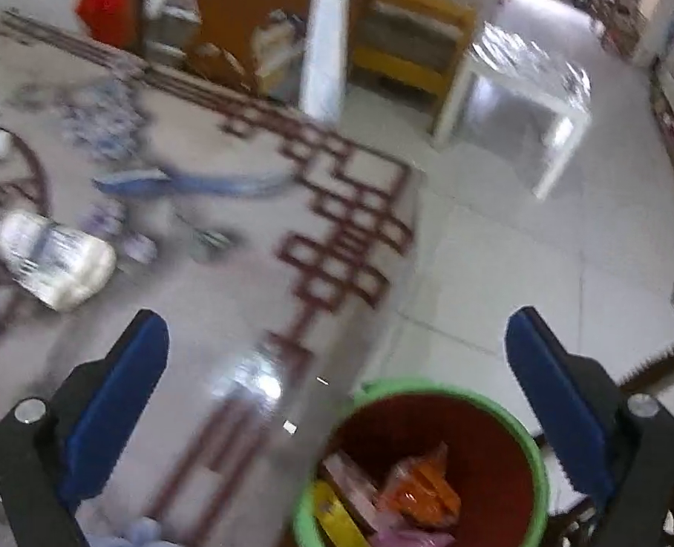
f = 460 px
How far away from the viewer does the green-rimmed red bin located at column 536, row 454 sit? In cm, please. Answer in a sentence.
Judging by eye, the green-rimmed red bin located at column 536, row 454 is 40.9 cm from the camera.
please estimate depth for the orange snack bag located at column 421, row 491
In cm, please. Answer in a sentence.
The orange snack bag located at column 421, row 491 has a depth from the camera of 50.8 cm.
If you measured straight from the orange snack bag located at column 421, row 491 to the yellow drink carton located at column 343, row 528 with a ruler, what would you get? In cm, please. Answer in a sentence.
The yellow drink carton located at column 343, row 528 lies at a distance from the orange snack bag located at column 421, row 491 of about 10.2 cm.
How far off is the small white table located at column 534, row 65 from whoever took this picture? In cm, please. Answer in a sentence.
The small white table located at column 534, row 65 has a depth from the camera of 161.0 cm.
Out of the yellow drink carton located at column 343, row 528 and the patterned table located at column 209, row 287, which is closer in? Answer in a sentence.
Weighing the yellow drink carton located at column 343, row 528 against the patterned table located at column 209, row 287 for camera distance, the nearer is the patterned table.
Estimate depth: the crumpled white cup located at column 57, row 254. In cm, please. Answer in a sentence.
The crumpled white cup located at column 57, row 254 is at a depth of 32.9 cm.
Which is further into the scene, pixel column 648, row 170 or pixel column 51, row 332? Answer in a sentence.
Between pixel column 51, row 332 and pixel column 648, row 170, the one that lies farther from the camera is pixel column 648, row 170.
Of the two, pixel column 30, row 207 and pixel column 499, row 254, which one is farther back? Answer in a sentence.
Of pixel column 30, row 207 and pixel column 499, row 254, the more distant from the viewpoint is pixel column 499, row 254.
